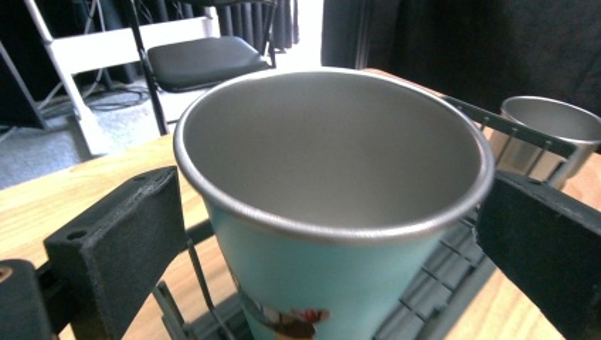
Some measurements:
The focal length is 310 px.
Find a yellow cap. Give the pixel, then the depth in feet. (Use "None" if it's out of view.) None
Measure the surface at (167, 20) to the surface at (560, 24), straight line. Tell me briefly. Close to 5.8 ft.
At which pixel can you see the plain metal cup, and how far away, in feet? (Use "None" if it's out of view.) (553, 123), 0.9 ft
